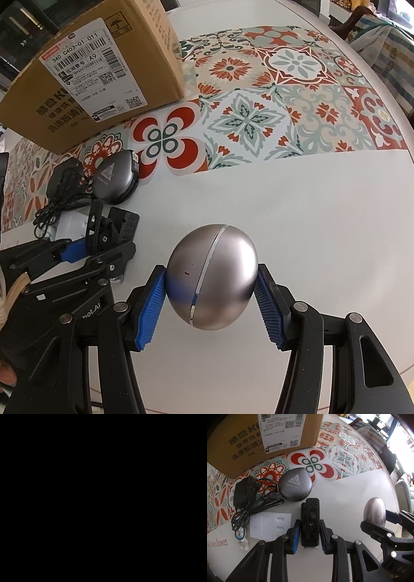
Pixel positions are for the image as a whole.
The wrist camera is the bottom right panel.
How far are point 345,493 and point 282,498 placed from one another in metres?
0.121

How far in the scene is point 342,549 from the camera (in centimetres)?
5.8

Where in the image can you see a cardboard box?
(245, 439)

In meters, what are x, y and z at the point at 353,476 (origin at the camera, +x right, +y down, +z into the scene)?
(0.104, -0.061, 0.160)

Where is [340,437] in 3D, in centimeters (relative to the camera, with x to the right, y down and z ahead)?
(10.4, -21.8, 18.9)

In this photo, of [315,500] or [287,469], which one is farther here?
[287,469]

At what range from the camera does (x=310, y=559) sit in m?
0.118

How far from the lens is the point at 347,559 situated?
4.5 centimetres

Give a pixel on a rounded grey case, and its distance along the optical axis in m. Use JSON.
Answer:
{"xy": [295, 486], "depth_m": 0.111}

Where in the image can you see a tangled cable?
[249, 499]

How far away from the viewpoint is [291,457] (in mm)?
151

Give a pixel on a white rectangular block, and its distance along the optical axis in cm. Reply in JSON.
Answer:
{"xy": [270, 526], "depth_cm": 10.8}

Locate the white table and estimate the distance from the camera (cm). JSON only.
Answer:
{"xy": [349, 491], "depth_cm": 15.0}

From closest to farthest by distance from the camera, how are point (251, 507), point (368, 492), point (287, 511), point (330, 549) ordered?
point (330, 549) → point (251, 507) → point (287, 511) → point (368, 492)

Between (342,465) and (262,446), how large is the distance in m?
0.177

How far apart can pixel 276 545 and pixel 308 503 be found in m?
0.064

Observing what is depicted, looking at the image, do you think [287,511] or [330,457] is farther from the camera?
[330,457]

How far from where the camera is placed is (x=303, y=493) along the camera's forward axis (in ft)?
0.378

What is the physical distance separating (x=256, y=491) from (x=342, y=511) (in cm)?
15.6

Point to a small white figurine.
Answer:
[245, 546]

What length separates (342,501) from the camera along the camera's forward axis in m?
0.145

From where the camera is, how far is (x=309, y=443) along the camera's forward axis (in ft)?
0.467

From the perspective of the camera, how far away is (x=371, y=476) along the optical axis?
17.1 cm
